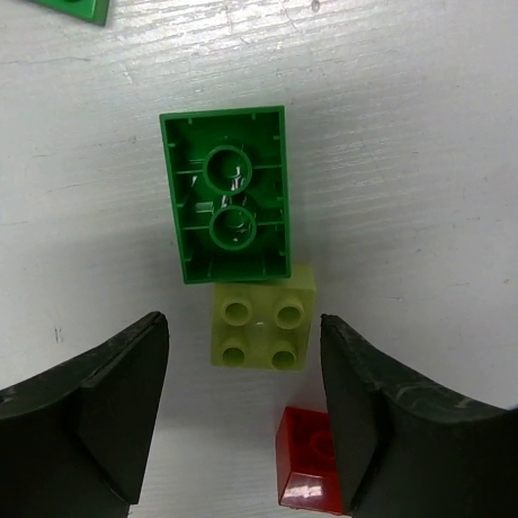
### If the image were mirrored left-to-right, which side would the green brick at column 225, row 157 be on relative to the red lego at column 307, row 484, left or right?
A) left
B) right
B)

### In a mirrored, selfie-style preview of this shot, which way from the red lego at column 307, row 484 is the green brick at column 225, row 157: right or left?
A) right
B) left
A)

